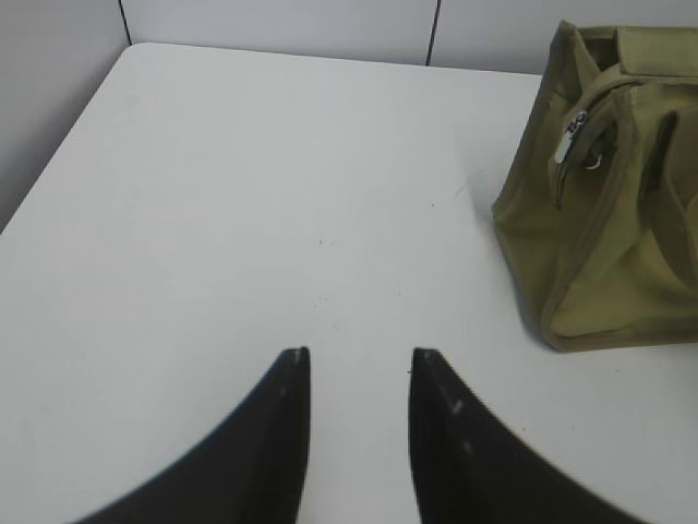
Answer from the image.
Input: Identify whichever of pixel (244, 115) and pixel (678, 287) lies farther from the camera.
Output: Pixel (244, 115) is more distant.
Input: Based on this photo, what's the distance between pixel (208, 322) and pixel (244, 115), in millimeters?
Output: Close to 309 millimeters.
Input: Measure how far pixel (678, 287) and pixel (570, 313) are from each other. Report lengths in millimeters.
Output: The distance is about 78 millimeters.
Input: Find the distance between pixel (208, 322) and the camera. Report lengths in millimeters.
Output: About 438 millimeters from the camera.
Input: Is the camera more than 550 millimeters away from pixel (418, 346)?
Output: no
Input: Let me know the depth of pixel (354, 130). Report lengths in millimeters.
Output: About 649 millimeters from the camera.
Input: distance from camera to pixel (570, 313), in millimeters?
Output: Maybe 417 millimeters.
